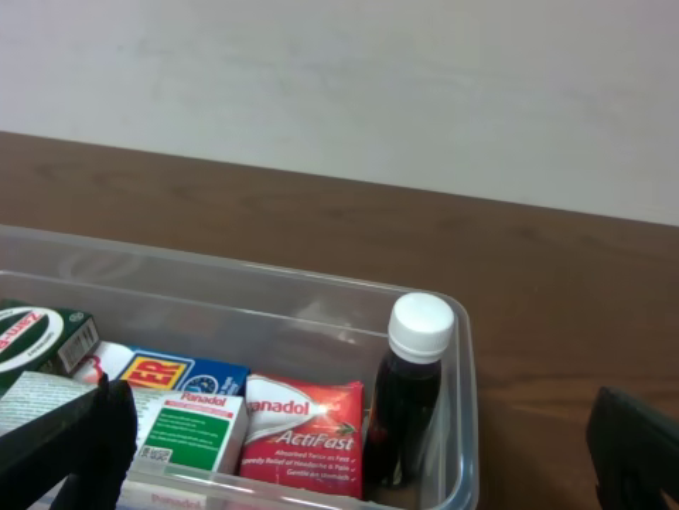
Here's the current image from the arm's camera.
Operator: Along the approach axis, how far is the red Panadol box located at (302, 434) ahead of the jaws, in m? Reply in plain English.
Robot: Only counting the approach direction, the red Panadol box located at (302, 434) is forward of the fingertip plane by 0.104 m.
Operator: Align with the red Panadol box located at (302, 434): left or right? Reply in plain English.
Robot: For alignment with the red Panadol box located at (302, 434), the direction of travel is left.
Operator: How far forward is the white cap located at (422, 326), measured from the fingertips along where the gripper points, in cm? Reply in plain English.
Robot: Projected onto the approach axis, the distance from the fingertips to the white cap located at (422, 326) comes to 10.0 cm.
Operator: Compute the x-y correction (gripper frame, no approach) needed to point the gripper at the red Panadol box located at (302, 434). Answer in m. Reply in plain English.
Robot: To line the gripper up with the red Panadol box located at (302, 434) in its own frame, it should move 0.031 m left and 0.111 m down.
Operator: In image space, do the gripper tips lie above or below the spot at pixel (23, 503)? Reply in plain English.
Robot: In the image, the gripper tips are above the spot at pixel (23, 503).
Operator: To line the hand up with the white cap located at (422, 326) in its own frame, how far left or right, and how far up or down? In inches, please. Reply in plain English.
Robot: The alignment correction needed for the white cap located at (422, 326) in the gripper's frame is 1.1 in right and 1.7 in down.
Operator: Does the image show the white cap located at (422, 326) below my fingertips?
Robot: No.
